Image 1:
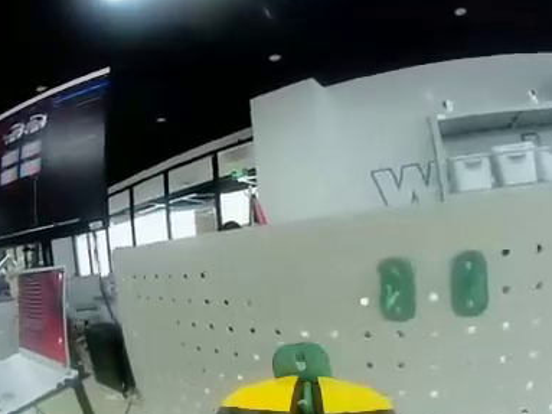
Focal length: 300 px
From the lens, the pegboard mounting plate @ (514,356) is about 0.14 metres away.
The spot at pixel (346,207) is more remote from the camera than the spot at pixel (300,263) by 2.53 metres.
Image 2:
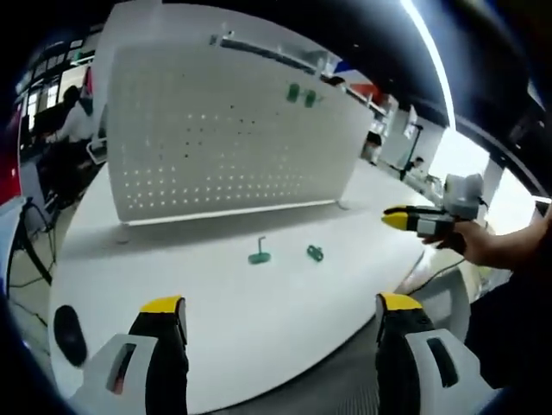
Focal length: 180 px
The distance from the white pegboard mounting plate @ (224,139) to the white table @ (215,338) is 0.35 metres.
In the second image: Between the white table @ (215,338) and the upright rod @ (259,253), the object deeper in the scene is the upright rod.
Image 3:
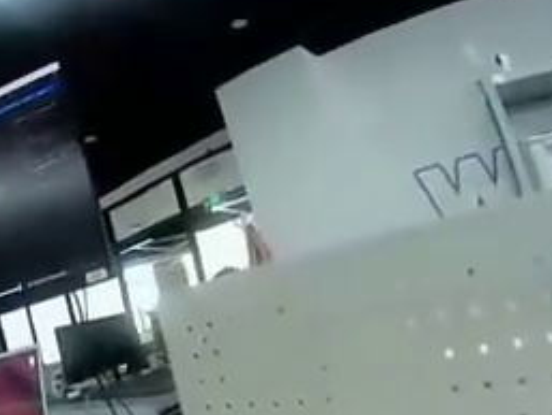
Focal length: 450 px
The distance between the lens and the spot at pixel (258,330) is 0.38 metres.
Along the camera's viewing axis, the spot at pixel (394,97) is 2.84 metres out.
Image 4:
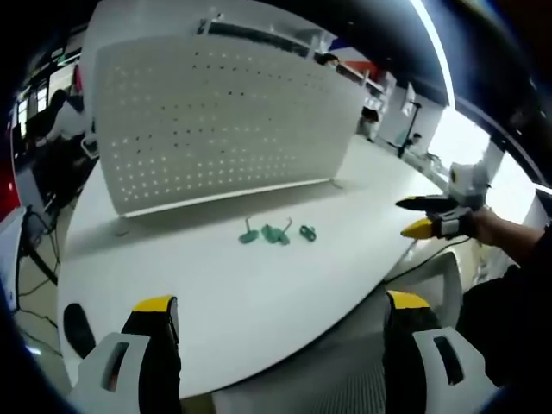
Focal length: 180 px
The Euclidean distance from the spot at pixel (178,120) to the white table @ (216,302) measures 0.33 metres.
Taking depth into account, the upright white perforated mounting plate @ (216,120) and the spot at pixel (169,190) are 0.18 metres apart.
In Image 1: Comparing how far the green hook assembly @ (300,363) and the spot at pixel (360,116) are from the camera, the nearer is the green hook assembly @ (300,363).
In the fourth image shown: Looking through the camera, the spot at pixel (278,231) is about 0.40 metres away.
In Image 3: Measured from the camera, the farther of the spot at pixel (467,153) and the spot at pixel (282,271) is the spot at pixel (467,153).
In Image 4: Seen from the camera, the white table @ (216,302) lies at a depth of 0.25 metres.
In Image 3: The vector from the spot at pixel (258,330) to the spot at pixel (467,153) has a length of 2.57 metres.
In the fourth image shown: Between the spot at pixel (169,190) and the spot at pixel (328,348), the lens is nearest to the spot at pixel (328,348).
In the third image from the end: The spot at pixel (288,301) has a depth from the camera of 0.29 metres.
